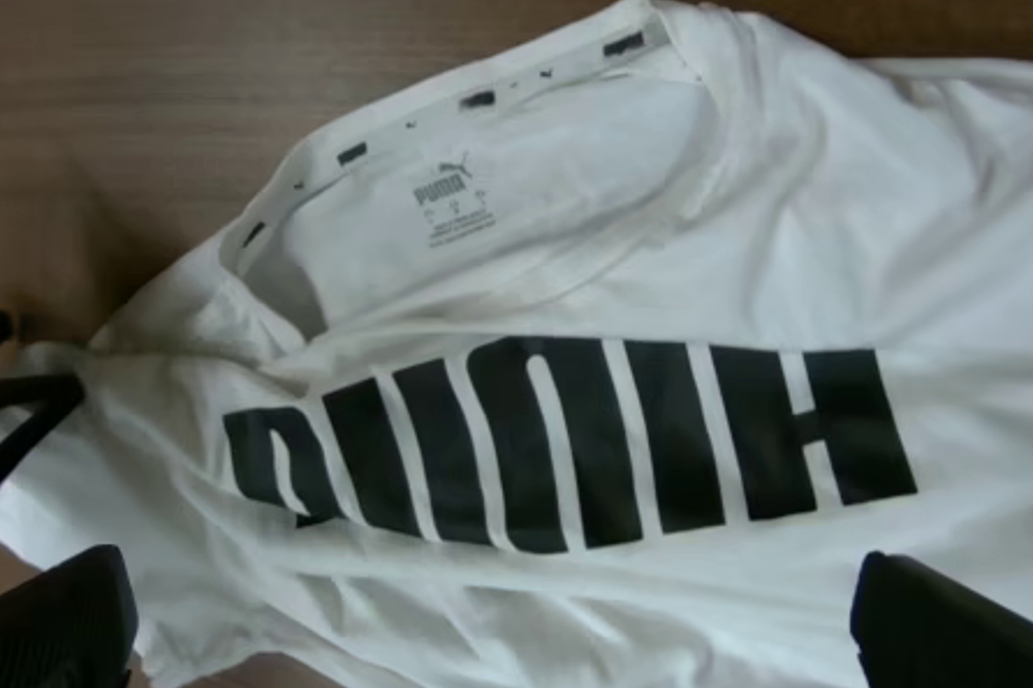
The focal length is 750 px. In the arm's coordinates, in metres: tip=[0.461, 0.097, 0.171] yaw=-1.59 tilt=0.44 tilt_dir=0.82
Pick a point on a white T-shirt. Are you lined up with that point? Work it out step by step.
White T-shirt: at (705, 309)
Where the gripper would land: (681, 347)
Error right in the picture ≈ 0.007 m
Error up in the picture ≈ 0.013 m
Picture right, in the arm's axes = (cos(yaw), sin(yaw)) = (cos(-1.59), sin(-1.59)) = (-0.019, -1.000)
Picture up, in the arm's axes = (-sin(yaw), cos(yaw)) = (1.000, -0.019)
Move = error right × picture right + error up × picture up = 0.007 × (-0.019, -1.000) + 0.013 × (1.000, -0.019) = (0.013, -0.007) m
Goal = tip + move = (0.461, 0.097) + (0.013, -0.007) = (0.474, 0.090) m
Distance to move = √(0.013² + (-0.007)²) = 0.015 m
Lined up (within 0.02 m)? 0.015 < 0.02, so yes
